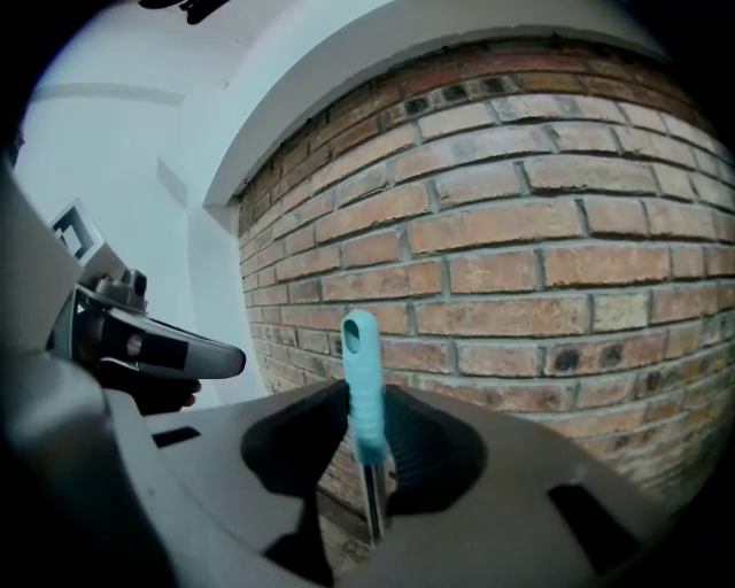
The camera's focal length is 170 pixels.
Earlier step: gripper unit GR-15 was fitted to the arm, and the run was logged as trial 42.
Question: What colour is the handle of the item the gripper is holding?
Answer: Light blue or turquoise

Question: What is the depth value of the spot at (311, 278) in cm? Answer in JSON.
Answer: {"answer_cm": 36.1}

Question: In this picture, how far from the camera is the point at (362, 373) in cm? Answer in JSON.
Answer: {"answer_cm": 9.9}

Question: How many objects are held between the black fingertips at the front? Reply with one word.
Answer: One

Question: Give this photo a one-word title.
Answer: Gripping

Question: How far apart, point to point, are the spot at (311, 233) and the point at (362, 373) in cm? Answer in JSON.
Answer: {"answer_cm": 32.6}

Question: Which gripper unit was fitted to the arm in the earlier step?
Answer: Gripper unit GR-15 was fitted to the arm.

